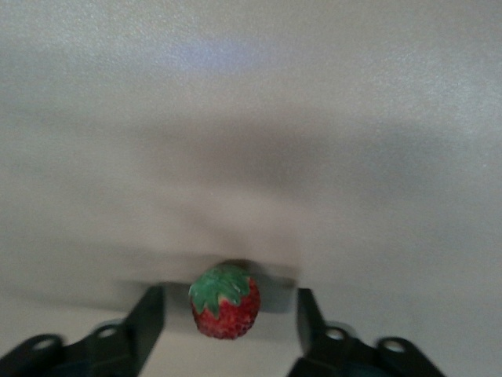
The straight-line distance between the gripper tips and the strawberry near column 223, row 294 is 3.9 cm.
